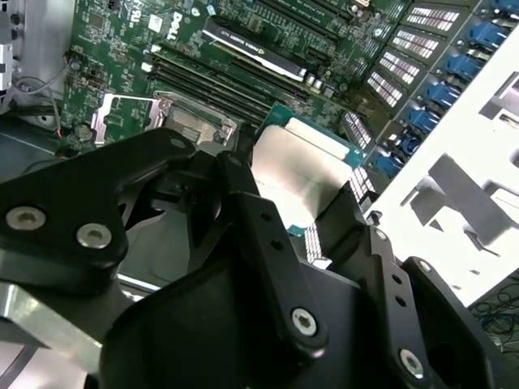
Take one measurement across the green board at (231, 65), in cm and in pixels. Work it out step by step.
Physical size ≈ 29.5 cm
Edges: (81, 65), (371, 65)
Size in pixels = 371 - 81 = 290 px
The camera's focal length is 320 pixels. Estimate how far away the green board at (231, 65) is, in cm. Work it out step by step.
Depth = focal length · physical size / size in pixels = 320 · 29.5 / 290 = 32.6 cm
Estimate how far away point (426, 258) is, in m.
0.50
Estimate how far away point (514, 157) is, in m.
0.38
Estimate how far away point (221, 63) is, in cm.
32.3
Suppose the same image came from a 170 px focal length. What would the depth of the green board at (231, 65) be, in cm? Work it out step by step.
Depth = focal length · physical size / size in pixels = 170 · 29.5 / 290 = 17.3 cm
